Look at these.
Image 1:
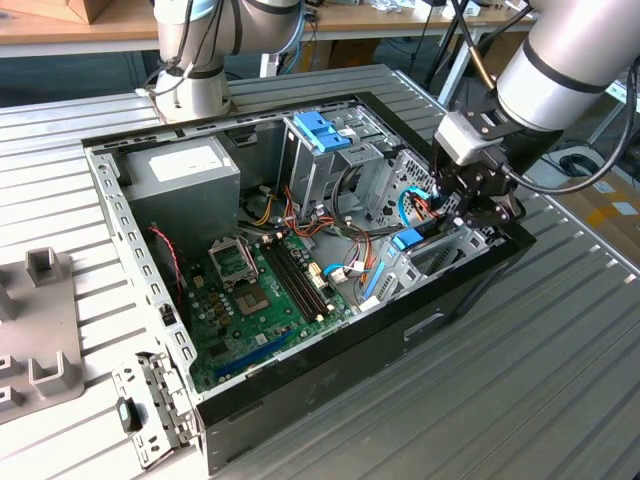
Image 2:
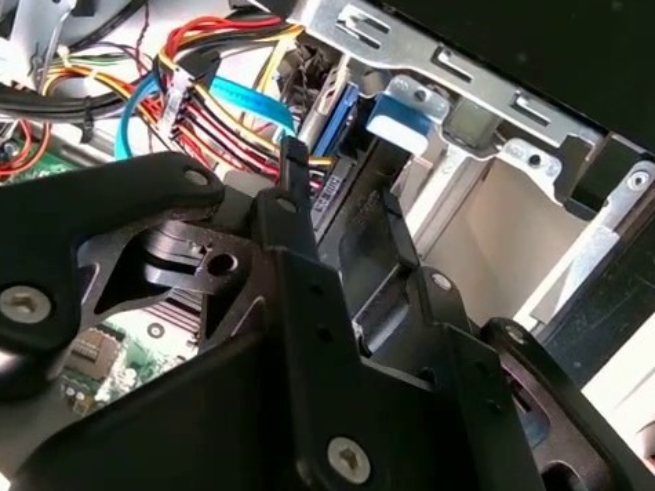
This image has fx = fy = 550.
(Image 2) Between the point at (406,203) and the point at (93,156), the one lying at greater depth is the point at (93,156).
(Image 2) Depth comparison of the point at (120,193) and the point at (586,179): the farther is the point at (586,179).
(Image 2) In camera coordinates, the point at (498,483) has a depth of 73mm.
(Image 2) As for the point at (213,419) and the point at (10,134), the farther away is the point at (10,134).
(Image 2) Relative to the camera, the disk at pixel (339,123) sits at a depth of 158mm.
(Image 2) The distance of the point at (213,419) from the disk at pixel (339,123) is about 108mm.
